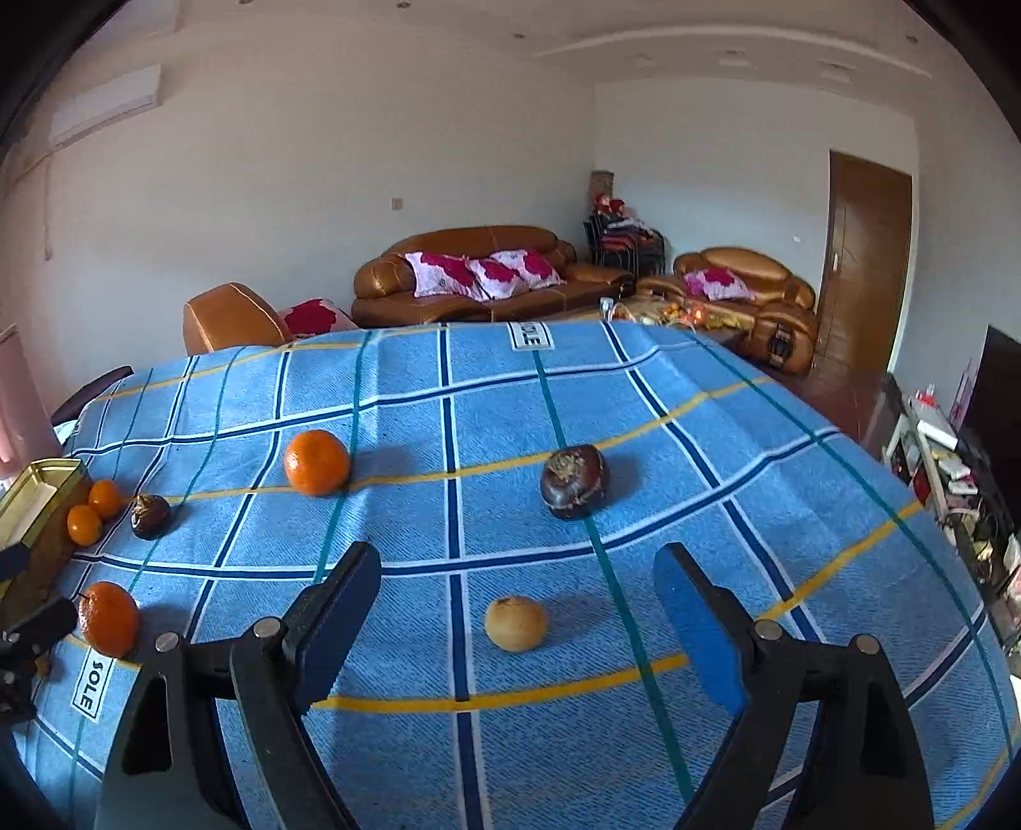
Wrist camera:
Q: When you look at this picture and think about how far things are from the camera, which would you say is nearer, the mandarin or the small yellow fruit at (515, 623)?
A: small yellow fruit
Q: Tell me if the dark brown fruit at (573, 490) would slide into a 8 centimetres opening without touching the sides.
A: yes
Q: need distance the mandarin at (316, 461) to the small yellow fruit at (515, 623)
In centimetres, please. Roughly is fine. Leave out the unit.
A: 16
